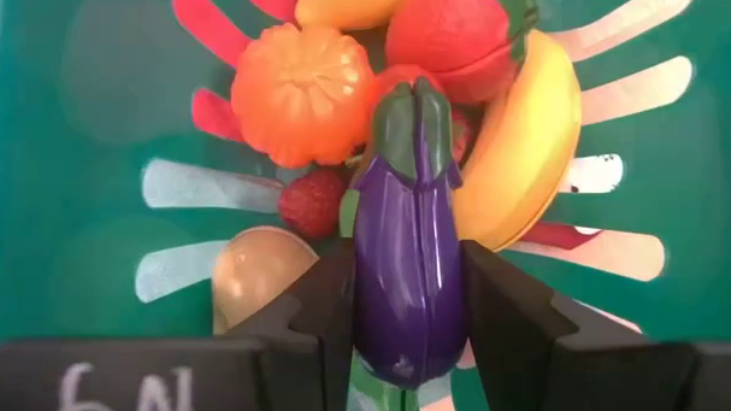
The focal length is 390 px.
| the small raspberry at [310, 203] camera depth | 0.145 meters. |
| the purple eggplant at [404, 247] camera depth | 0.092 meters. |
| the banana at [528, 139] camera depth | 0.133 meters. |
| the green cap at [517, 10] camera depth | 0.118 meters. |
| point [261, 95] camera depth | 0.128 meters. |
